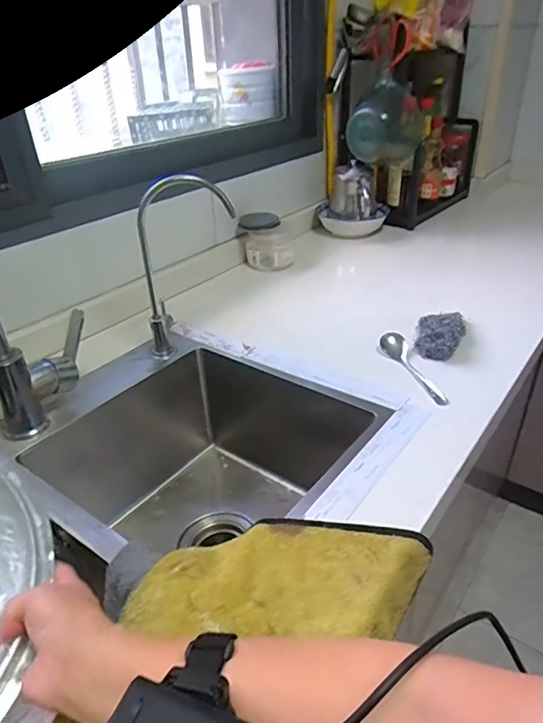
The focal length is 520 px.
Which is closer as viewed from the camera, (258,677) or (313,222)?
(258,677)

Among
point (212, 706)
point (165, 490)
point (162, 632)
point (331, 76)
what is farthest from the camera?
point (331, 76)

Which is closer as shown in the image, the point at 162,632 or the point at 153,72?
the point at 162,632

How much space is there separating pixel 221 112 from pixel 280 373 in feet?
2.437

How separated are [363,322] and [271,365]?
59.7 centimetres

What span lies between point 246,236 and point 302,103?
1.120ft

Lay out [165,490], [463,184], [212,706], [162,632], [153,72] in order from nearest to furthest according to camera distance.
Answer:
[212,706], [162,632], [165,490], [463,184], [153,72]

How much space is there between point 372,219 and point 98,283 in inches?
25.27

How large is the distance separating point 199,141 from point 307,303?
43.5 cm

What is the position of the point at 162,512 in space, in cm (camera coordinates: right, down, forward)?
(-16.3, 22.9, 77.7)

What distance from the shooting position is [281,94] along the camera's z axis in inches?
44.61

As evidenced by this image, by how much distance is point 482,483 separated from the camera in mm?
1453

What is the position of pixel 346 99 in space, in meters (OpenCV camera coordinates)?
(0.171, -0.596, 1.187)

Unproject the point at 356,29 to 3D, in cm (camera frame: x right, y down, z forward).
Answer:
(18.0, -69.8, 109.9)

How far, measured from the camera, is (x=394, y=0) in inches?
45.52

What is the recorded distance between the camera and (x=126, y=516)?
0.751m

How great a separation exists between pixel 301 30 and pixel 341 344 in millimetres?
677

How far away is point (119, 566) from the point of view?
0.465 meters

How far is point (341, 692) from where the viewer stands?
261 mm

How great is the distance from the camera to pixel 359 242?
121.8cm

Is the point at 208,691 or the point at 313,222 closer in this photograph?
the point at 208,691

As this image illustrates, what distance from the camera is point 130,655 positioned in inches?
11.94

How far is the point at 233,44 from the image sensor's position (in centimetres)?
126.4
